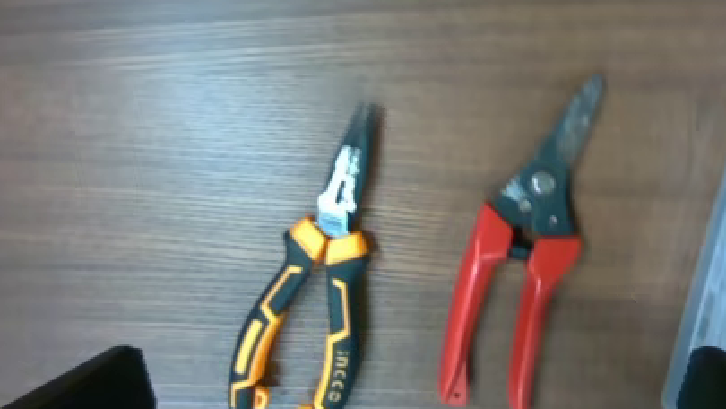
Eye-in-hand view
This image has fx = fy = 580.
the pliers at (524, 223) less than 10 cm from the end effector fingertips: No.
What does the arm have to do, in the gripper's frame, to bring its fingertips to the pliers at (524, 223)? 5.0 cm to the right, 7.4 cm down and 16.8 cm forward.
